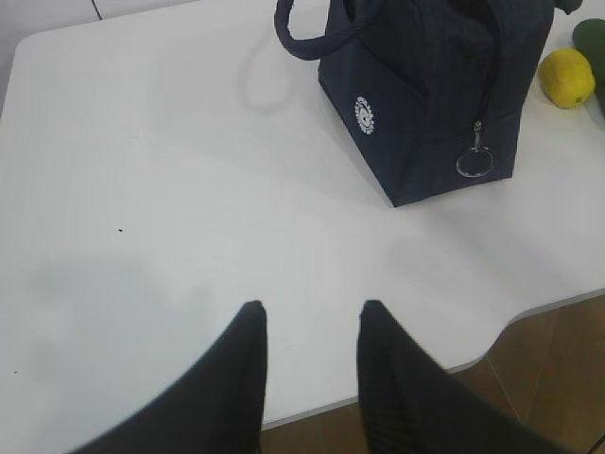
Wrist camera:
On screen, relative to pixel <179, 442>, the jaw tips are higher.
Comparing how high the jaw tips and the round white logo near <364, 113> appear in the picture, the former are lower.
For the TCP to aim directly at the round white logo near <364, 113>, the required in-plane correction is 53 mm to the right and 3 mm up.
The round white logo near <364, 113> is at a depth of 429 mm.
